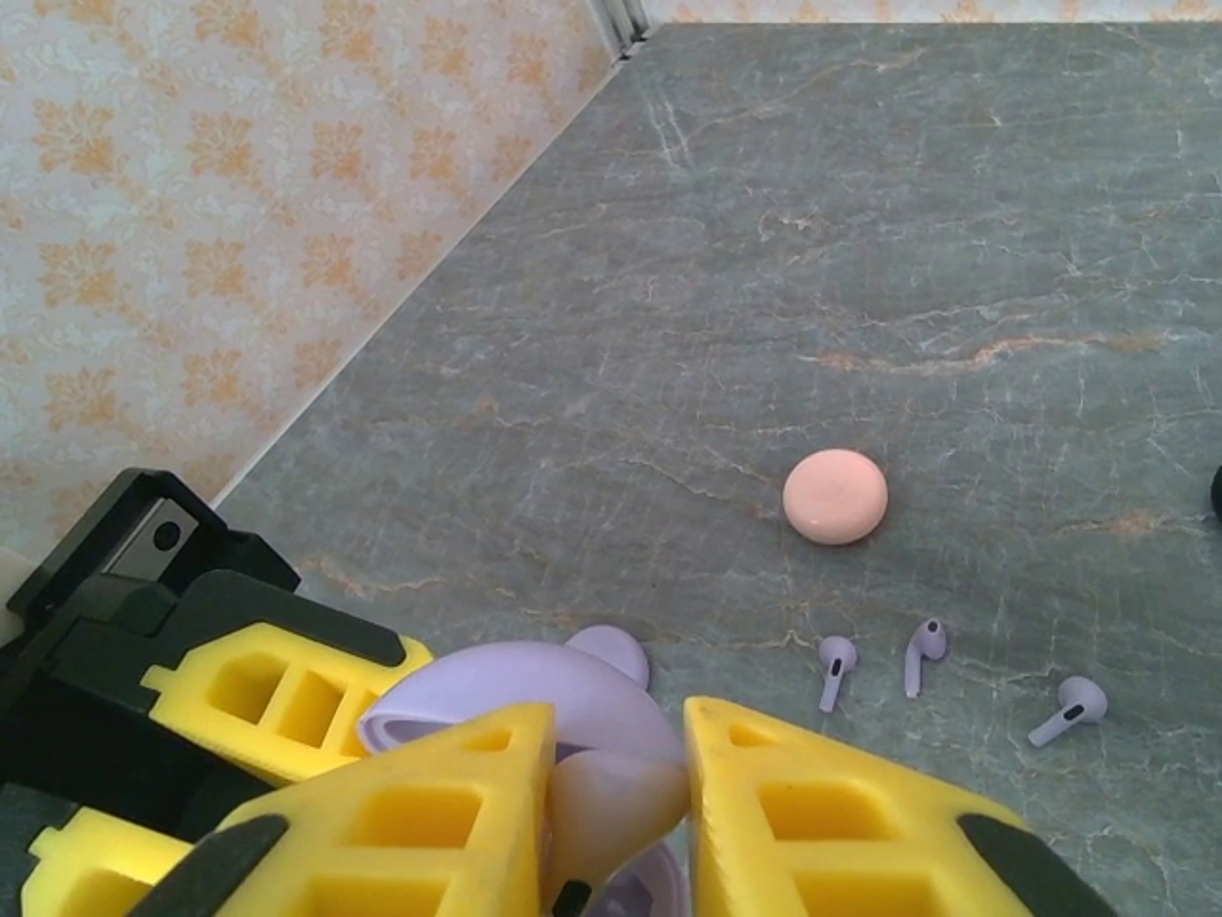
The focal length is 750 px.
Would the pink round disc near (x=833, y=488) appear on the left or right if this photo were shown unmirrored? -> Right.
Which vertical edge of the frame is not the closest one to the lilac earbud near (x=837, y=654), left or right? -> Left.
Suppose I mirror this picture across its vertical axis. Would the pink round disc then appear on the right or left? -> Left.
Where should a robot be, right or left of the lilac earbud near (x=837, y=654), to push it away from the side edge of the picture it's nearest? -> Right.
